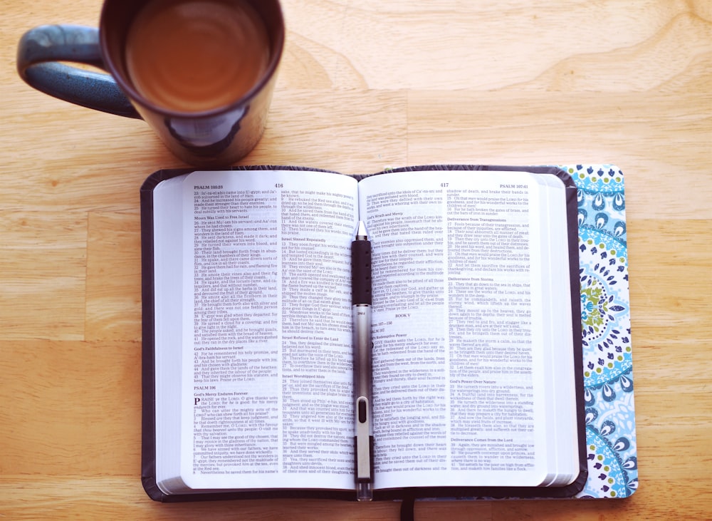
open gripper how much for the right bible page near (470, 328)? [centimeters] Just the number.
10.1
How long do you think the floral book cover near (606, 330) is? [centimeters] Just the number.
17.3
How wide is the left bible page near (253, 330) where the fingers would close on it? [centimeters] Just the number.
9.8
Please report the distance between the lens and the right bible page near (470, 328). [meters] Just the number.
0.461
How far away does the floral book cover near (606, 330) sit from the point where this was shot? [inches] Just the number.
18.6
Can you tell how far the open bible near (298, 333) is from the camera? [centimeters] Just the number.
45.8
